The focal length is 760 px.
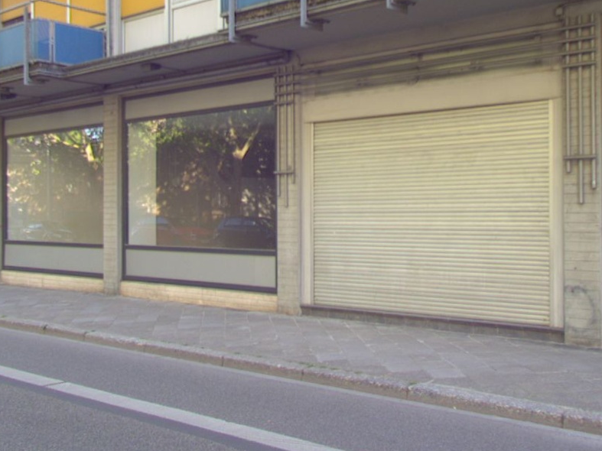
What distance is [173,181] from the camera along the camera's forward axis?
19.2 metres

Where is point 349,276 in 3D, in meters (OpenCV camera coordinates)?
(0.63, 0.65, 10.07)

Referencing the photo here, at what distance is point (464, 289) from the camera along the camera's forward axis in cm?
902

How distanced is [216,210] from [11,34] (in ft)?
28.9

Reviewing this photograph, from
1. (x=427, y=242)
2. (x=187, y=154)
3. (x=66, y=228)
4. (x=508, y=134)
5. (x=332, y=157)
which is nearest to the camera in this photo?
(x=508, y=134)

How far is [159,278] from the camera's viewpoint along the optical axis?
12.4 meters

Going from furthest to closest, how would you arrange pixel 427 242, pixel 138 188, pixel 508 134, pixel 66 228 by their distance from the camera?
pixel 66 228, pixel 138 188, pixel 427 242, pixel 508 134

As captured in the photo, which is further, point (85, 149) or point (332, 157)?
point (85, 149)

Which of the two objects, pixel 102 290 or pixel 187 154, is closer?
pixel 102 290

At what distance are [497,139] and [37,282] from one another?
960 cm

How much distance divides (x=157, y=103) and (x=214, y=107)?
53.3 inches

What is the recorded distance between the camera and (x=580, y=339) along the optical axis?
8120 millimetres

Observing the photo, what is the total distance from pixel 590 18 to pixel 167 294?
7.35m

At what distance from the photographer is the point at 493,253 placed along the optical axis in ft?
28.9

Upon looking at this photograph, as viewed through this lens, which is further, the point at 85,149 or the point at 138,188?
the point at 85,149

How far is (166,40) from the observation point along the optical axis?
1214 centimetres

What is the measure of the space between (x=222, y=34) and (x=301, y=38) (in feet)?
3.26

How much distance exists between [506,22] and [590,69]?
1.08 m

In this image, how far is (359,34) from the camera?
31.2 feet

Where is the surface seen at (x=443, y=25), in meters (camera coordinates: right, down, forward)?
(1.68, -2.30, 9.05)

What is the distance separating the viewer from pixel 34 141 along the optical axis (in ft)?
51.6

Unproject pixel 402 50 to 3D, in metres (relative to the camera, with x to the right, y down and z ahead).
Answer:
(1.25, -2.11, 9.46)

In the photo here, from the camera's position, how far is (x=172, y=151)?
1913 cm
